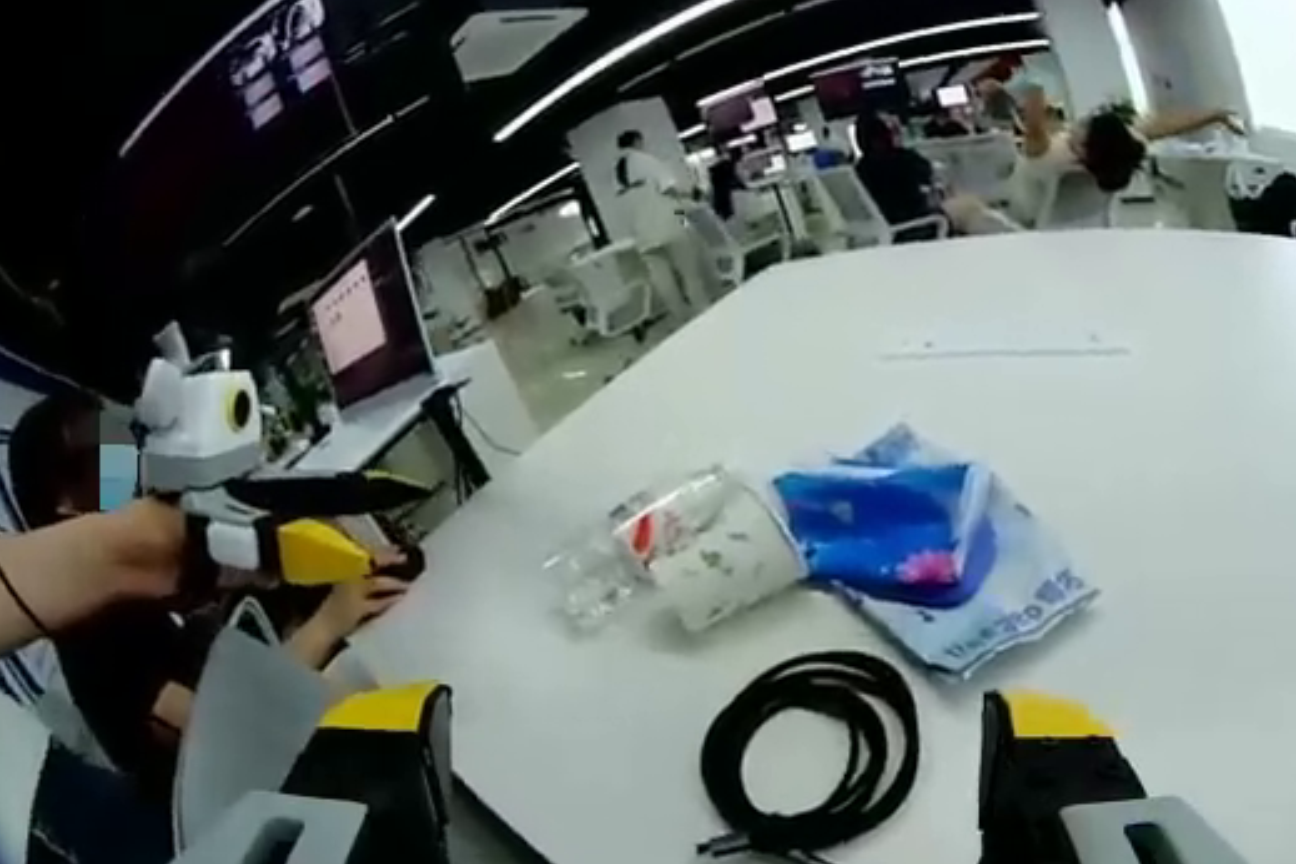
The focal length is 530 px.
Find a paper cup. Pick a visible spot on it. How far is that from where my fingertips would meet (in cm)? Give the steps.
Where the fingertips would meet: at (751, 679), depth ≈ 12.8 cm
Paper cup: at (742, 560), depth ≈ 30.0 cm
Ahead = object depth - fingertip depth = 30.0 - 12.8 = 17.2 cm
Right of the fingertips ≈ 0.9 cm
Down from the fingertips ≈ 0.0 cm
Total distance = √(ahead² + right² + down²) = √(17.2² + 0.9² + 0.0²) = 17.2 cm
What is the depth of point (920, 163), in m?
2.07
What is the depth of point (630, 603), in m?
0.38
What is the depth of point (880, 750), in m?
0.21
